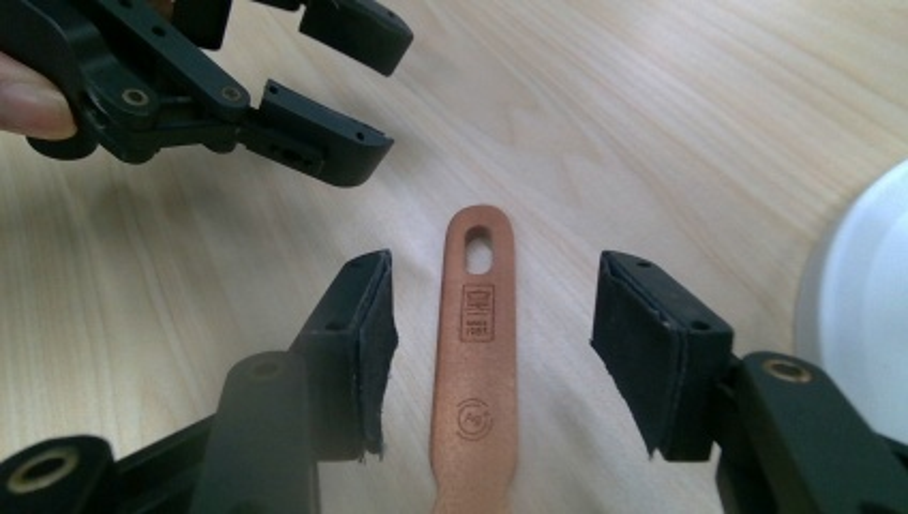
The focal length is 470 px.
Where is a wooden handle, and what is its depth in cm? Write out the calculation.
Pixel: (474, 412)
Edge pixels: (437, 359), (515, 359)
Apparent span = 515 - 437 = 78 px
Physical span: about 2.4 cm
Distance = focal length * physical span / apparent span = 470 * 2.4 / 78 = 14.5 cm
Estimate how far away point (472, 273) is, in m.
0.166
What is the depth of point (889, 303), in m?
0.132
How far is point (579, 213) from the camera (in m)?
0.173
